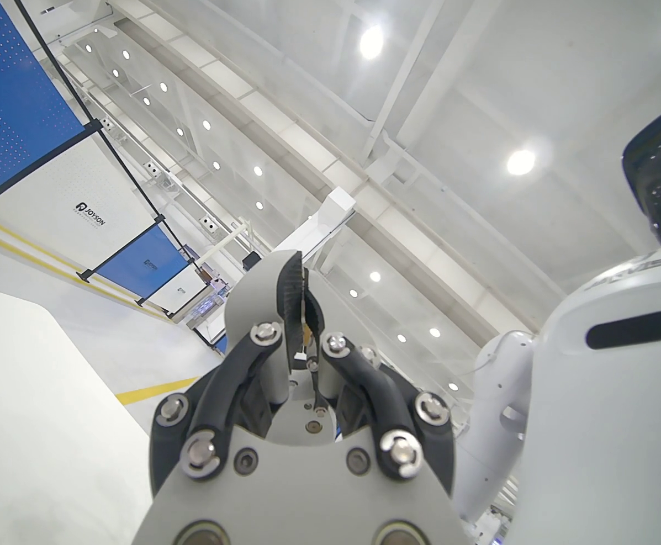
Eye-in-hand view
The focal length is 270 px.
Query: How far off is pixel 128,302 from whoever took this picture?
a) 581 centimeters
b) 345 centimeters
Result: b) 345 centimeters
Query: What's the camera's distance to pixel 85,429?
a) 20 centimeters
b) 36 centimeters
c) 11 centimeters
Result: b) 36 centimeters
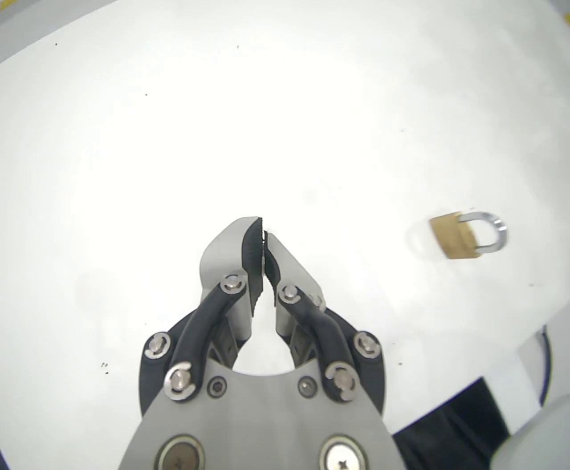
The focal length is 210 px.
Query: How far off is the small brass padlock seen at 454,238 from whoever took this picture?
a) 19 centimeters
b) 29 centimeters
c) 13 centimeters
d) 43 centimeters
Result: a) 19 centimeters
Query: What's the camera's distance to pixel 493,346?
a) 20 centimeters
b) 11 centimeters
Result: a) 20 centimeters
